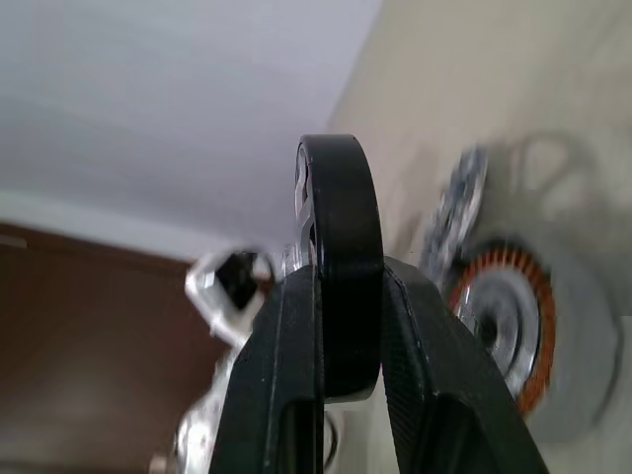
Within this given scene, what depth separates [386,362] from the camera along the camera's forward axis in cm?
8.0

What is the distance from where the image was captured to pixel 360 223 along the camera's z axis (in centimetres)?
9.0

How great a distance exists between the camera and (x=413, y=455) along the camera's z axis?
6.5 cm

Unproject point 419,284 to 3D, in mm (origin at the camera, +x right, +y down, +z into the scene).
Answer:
(22, 10, 79)

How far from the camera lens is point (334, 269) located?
0.085 meters

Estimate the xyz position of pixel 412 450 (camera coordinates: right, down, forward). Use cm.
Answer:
(1.7, 3.6, 6.5)

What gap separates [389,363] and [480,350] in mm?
18

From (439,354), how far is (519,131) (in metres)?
0.201

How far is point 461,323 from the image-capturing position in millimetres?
71

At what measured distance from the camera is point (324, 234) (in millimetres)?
88

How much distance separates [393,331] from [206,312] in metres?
0.243

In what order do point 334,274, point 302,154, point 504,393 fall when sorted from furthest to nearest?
point 302,154 > point 334,274 > point 504,393

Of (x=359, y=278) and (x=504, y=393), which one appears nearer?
(x=504, y=393)

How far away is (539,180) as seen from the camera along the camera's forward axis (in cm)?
19.3

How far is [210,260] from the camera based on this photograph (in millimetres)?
304

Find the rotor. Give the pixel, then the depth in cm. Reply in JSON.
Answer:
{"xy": [341, 237], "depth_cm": 8.8}

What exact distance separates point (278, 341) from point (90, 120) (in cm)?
99.8

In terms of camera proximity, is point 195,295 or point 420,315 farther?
point 195,295
